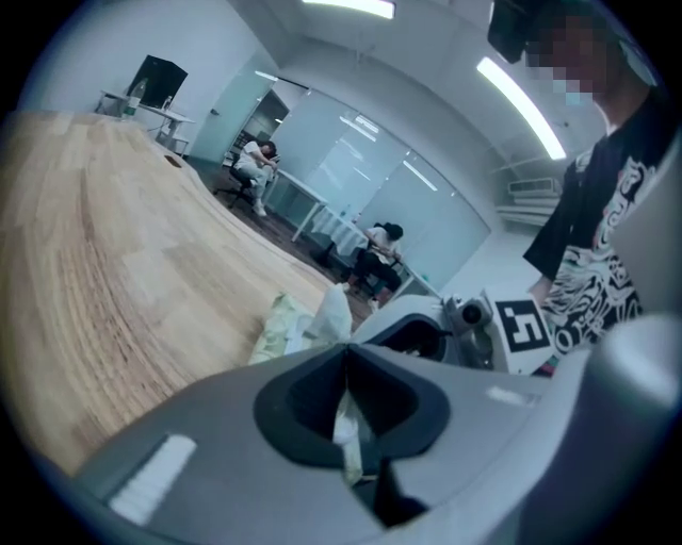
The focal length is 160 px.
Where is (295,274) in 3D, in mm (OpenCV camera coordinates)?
(-101, 16, 334)

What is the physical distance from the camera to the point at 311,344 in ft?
0.430

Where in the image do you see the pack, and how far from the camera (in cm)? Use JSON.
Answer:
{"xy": [275, 328], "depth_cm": 12.5}

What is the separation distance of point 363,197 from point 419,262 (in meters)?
1.584

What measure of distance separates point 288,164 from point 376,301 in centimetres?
291.4

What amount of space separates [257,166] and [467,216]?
369.3cm

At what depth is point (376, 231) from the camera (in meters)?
2.519

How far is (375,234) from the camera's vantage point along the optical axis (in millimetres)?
2503

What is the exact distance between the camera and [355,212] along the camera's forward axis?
2.750m

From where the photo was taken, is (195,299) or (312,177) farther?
(312,177)

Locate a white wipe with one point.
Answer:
(334, 311)

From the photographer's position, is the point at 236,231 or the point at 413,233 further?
the point at 413,233

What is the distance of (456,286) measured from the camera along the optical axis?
2.772 m

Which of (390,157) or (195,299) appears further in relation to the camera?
(390,157)

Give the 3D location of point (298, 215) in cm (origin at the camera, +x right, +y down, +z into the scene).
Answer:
(-83.8, -96.6, 290.0)

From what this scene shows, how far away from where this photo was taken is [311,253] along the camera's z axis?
2501 mm

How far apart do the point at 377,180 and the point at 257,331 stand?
296.1cm

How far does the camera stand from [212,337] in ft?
0.429

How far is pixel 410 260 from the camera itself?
2891 millimetres
